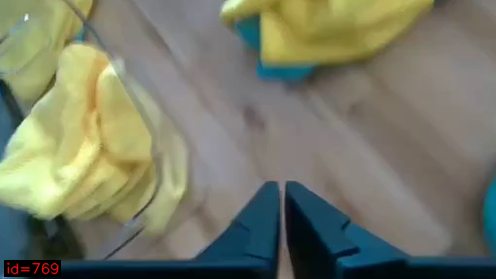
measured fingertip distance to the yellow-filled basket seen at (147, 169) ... 10.0 in
